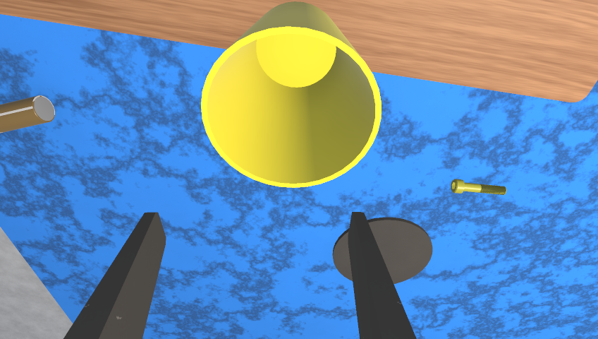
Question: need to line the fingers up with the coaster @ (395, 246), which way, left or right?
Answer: right

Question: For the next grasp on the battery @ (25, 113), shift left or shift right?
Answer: left

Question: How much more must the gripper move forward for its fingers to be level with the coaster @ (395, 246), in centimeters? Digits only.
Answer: 15.5

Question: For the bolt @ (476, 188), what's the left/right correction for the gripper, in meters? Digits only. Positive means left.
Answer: -0.174

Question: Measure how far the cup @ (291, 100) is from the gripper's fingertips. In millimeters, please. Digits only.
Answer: 159

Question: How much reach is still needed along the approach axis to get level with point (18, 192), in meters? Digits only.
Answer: 0.179

